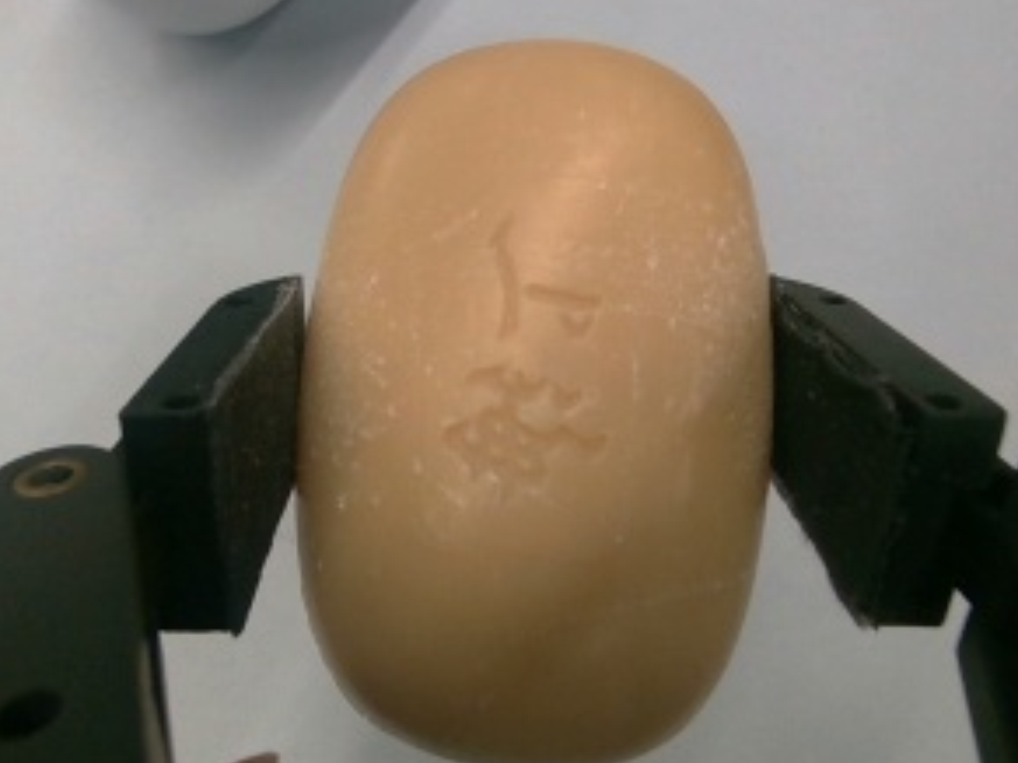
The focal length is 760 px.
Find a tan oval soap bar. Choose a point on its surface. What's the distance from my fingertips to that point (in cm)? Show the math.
Where the fingertips would meet: pixel (513, 317), depth: about 10.8 cm
Tan oval soap bar: pixel (536, 355), depth: about 8.4 cm
Forward = object depth - fingertip depth = 8.4 - 10.8 = -2.4 cm
Right of the fingertips: about 0.2 cm
Down from the fingertips: about 0.5 cm
Total distance = sqrt(forward^2 + right^2 + down^2) = sqrt((-2.4)^2 + 0.2^2 + 0.5^2) = 2.5 cm
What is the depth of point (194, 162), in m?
0.21
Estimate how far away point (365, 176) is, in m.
0.10
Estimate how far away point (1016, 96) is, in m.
0.20
